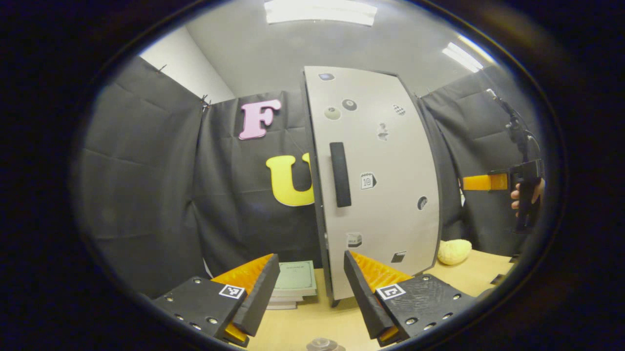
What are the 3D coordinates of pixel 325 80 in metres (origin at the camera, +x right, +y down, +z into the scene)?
(0.051, -0.377, 0.437)

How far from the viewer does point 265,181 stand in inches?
35.75

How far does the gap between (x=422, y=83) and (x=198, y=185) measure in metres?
3.77

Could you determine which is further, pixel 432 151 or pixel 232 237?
pixel 232 237

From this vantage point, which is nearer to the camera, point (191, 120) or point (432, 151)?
point (432, 151)

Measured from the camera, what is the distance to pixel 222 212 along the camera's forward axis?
85.1 cm

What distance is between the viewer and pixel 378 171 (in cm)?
38.9

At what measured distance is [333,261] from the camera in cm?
35.7

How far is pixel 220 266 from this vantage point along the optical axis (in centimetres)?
79.4

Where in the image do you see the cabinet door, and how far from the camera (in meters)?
(376, 175), 0.387 meters

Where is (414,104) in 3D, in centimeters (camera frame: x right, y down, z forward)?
(37.1, -29.5, 40.5)

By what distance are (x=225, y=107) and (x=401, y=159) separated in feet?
4.26

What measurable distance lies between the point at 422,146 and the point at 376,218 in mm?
301

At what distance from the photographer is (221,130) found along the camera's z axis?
985 millimetres

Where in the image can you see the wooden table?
(317,321)

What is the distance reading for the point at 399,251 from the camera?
355 mm

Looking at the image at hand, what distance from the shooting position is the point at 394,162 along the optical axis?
391 millimetres

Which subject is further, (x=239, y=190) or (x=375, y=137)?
(x=239, y=190)

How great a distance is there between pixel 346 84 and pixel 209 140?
100.5cm
